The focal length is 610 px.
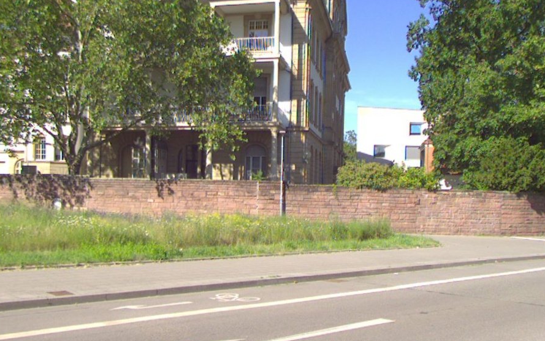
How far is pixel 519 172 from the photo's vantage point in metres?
32.9

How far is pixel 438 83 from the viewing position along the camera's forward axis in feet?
135

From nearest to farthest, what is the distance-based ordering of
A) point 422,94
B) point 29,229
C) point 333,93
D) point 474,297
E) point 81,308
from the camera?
1. point 81,308
2. point 474,297
3. point 29,229
4. point 422,94
5. point 333,93

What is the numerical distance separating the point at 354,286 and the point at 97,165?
120ft

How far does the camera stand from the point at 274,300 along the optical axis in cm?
996

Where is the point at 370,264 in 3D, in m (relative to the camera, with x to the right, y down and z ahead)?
(2.43, 2.26, 15.38)

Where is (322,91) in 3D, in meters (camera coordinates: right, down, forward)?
(4.17, -6.40, 52.87)

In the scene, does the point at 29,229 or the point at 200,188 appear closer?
the point at 29,229

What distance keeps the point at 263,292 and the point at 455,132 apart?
162ft

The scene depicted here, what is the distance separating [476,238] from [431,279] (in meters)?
14.6

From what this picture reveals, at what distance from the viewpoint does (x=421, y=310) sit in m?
9.32

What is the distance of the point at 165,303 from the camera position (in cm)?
937

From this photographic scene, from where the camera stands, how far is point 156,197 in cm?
3086

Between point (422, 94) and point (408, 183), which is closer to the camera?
point (408, 183)

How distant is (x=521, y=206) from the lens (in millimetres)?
33440

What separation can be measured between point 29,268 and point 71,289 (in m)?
2.42

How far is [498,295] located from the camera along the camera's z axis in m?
11.1

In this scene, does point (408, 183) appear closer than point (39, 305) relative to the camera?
No

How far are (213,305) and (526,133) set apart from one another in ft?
93.5

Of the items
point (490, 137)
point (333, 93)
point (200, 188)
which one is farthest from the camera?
point (333, 93)

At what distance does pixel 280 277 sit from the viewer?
12.5m

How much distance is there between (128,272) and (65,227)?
358 centimetres

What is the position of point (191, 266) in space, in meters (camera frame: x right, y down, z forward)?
(-1.78, 2.02, 13.14)
